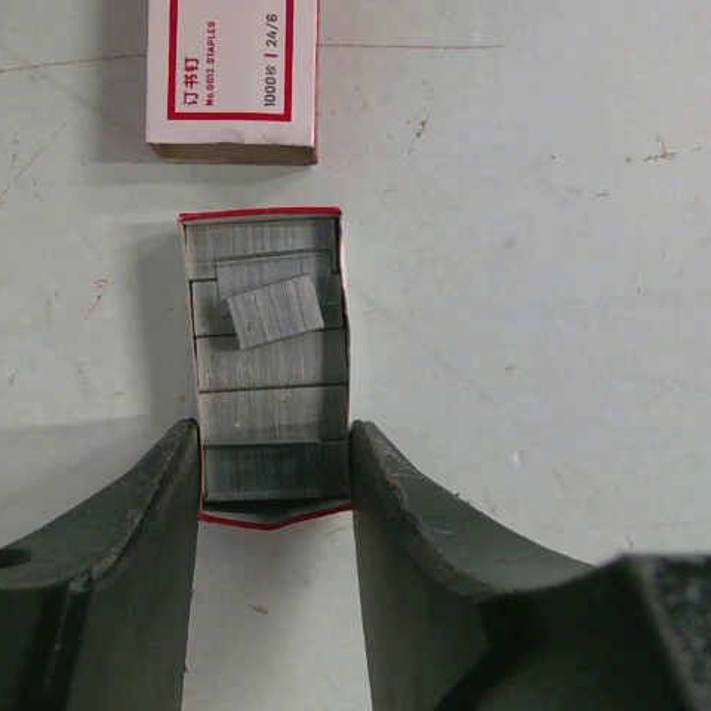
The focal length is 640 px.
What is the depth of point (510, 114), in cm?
15.3
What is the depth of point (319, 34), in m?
0.152
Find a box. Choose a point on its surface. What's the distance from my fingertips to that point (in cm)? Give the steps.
Where the fingertips would meet: pixel (276, 433), depth ≈ 14.9 cm
Box: pixel (230, 95), depth ≈ 13.7 cm
Ahead = object depth - fingertip depth = 13.7 - 14.9 = -1.2 cm
Right of the fingertips ≈ -1.0 cm
Down from the fingertips ≈ -7.4 cm
Straight-line distance = √(ahead² + right² + down²) = √((-1.2)² + (-1.0)² + (-7.4)²) = 7.6 cm
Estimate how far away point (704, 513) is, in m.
0.154
